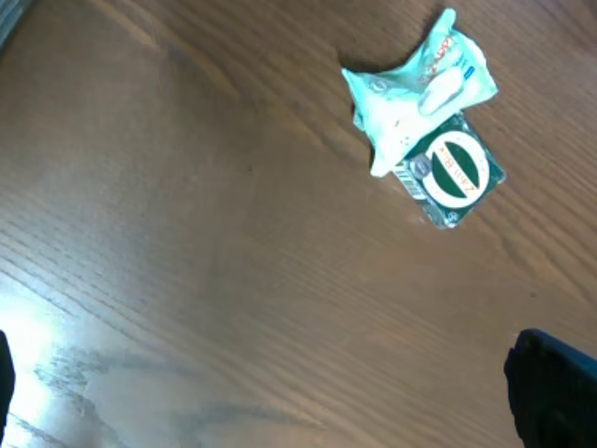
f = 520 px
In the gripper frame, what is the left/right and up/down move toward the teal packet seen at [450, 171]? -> Right: 5.6 inches / down: 3.5 inches.
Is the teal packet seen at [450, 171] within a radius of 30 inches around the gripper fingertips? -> Yes.
